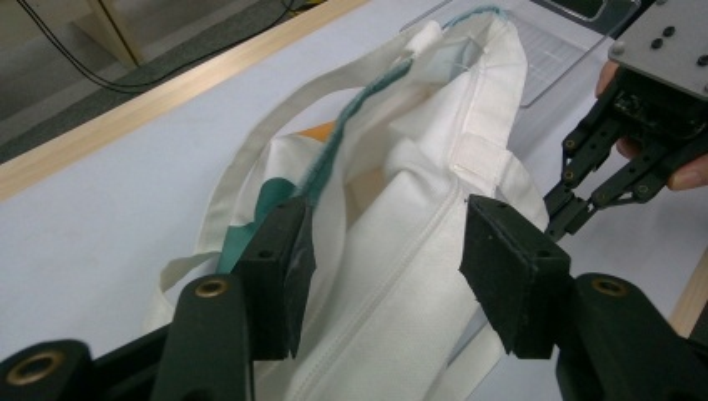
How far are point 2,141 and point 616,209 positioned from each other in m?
1.751

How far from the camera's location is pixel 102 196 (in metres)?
0.354

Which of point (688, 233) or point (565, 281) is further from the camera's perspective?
point (688, 233)

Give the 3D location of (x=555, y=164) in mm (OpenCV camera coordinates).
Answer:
(218, -39, 392)

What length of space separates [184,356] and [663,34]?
26.7cm

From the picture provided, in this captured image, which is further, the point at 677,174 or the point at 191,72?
the point at 191,72

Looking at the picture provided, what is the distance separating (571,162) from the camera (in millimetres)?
246

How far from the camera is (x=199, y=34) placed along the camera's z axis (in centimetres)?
157.9

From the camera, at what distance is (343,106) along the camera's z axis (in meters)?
0.421

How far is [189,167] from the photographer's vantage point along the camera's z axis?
0.374m

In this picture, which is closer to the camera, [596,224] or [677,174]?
[677,174]

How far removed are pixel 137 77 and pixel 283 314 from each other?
1687 mm

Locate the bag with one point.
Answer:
[496,156]

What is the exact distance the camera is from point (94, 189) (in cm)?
35.8

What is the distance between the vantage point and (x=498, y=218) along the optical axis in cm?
9.0

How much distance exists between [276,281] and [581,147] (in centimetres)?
24.8

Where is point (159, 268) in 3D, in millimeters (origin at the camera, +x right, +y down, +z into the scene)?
(-172, 60, 319)

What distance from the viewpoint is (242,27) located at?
1.608m
